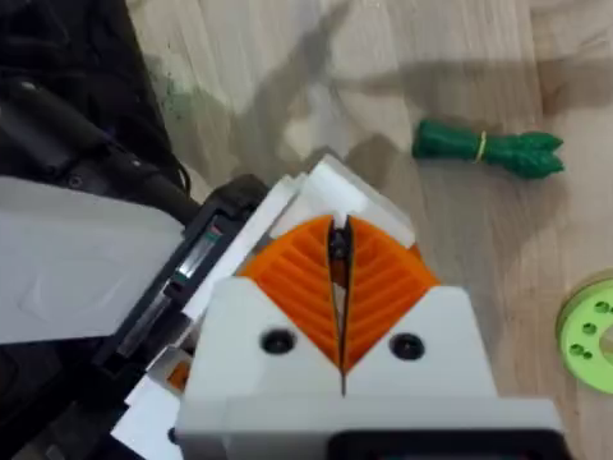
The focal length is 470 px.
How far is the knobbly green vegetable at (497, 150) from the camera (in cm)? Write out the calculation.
Real size ≈ 9.8 cm
Endpoints: (414, 141), (560, 158)
Size in the image = √((560 − 414)² + (158 − 141)²) = 147 px
Distance from the camera = focal length × real size / size in the image = 470 × 9.8 / 147 = 31.3 cm
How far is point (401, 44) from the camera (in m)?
0.337
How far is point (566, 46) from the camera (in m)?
0.318
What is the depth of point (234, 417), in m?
0.099
